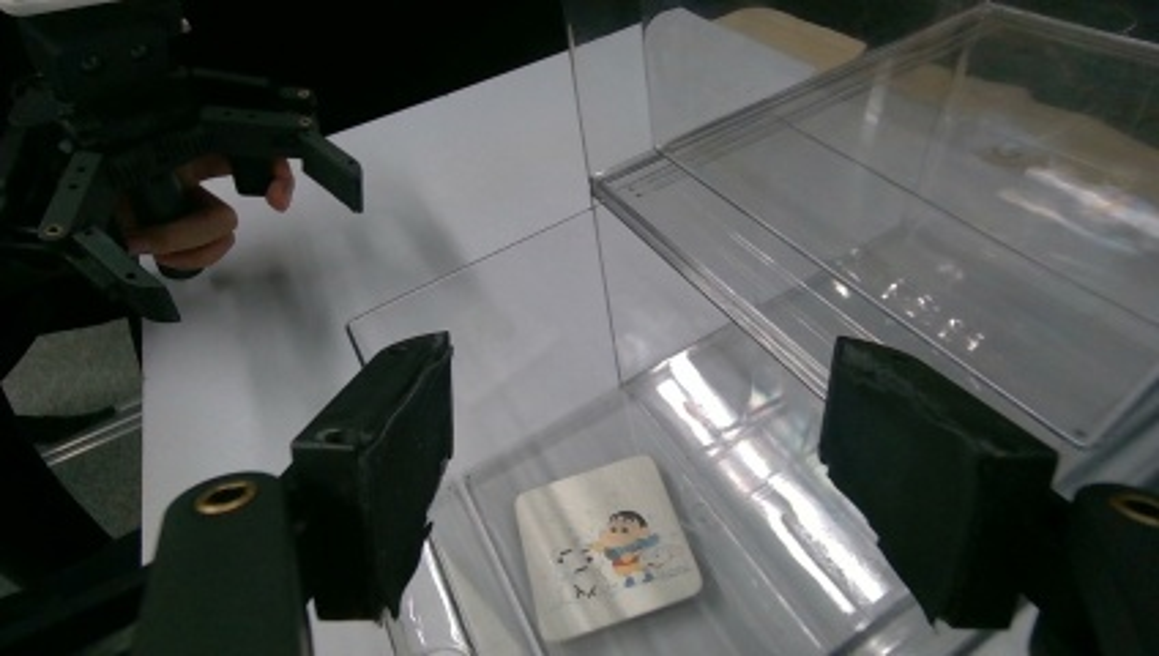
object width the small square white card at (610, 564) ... 59 millimeters
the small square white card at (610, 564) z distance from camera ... 219 millimeters
